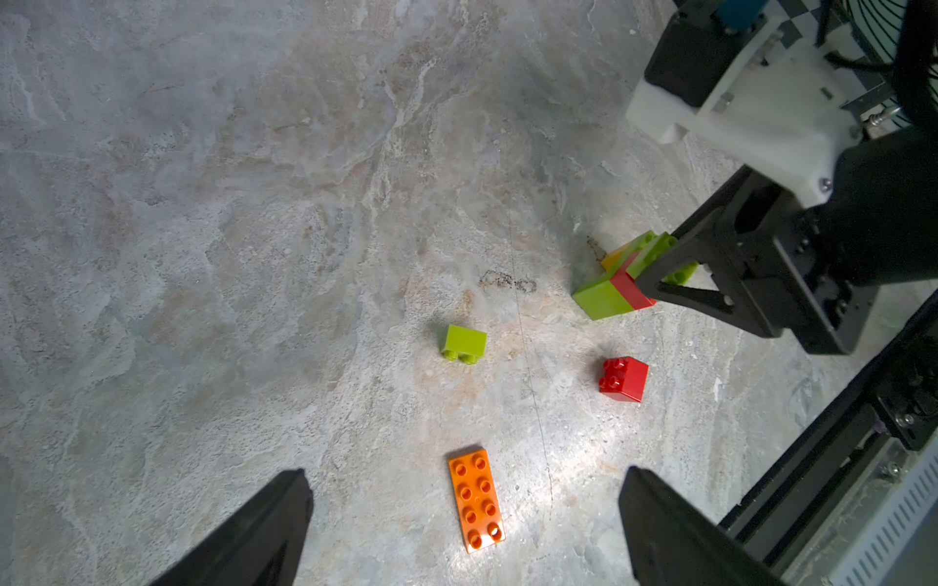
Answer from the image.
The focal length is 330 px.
Suppose the photo is turned upside down. Does the small red studded plastic brick located at <623, 379> end up nearer the bottom than the orange brick located at <474, 487>? yes
If the robot collected items in top-down order as shown in the photo, which of the orange brick located at <474, 487> or the small red studded plastic brick located at <623, 379> would be collected earlier? the small red studded plastic brick
To slide the small red studded plastic brick located at <623, 379> away from the lime green plastic brick located at <464, 346>, which way should I push it, right or left, from the camera's view? right
If this photo were printed and then turned round through a half circle, which side would the small red studded plastic brick located at <623, 379> be on, right or left? left
